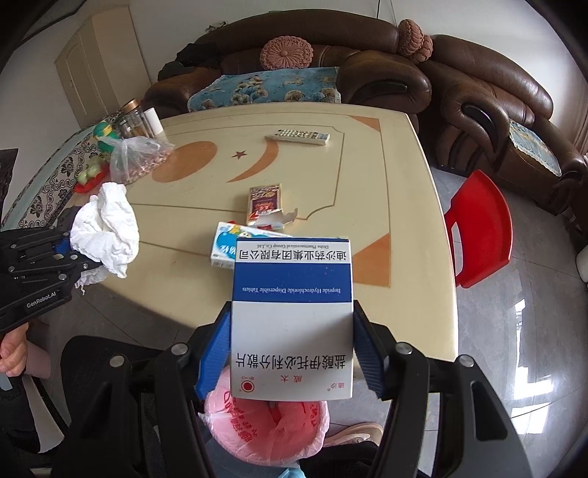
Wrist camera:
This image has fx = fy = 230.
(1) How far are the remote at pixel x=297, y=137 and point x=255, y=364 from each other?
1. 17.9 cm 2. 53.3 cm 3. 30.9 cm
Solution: 2. 53.3 cm
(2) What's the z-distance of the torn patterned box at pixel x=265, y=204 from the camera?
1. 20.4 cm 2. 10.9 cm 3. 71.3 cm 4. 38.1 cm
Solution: 4. 38.1 cm
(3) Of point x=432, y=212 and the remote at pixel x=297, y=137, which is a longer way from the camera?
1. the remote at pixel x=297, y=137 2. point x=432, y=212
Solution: 1. the remote at pixel x=297, y=137
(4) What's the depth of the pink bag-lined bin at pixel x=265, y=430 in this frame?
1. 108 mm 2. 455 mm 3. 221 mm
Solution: 2. 455 mm
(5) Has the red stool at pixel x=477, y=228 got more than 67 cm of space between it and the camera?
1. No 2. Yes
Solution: 1. No
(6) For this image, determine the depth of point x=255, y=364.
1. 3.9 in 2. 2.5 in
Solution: 1. 3.9 in
